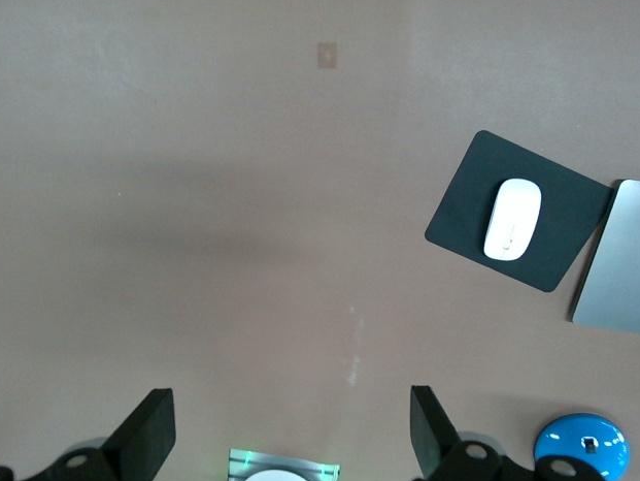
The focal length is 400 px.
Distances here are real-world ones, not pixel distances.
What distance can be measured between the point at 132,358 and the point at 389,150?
52.1cm

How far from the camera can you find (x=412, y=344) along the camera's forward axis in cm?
61.0

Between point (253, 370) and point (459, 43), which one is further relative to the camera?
point (253, 370)

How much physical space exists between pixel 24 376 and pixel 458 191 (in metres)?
0.764

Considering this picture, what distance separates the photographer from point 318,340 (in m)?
0.617

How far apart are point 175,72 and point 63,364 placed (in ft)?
1.673

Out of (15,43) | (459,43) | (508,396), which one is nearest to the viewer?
(459,43)

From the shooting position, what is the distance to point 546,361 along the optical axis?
1.980 feet

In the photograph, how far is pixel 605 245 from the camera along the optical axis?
0.540 meters

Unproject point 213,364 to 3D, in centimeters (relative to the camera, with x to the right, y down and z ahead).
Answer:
(-17.2, 20.1, 64.2)

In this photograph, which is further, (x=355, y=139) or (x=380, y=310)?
(x=380, y=310)

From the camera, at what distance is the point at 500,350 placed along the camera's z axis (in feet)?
1.981

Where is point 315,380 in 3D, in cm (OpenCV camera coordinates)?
(-0.7, 22.4, 63.9)

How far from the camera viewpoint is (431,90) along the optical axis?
505 mm

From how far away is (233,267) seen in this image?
59.1 cm

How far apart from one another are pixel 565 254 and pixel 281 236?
1.310 feet

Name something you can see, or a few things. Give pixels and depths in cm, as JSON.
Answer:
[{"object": "mouse", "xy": [511, 218], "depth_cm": 52.2}]

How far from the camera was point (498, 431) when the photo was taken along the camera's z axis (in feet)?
2.114
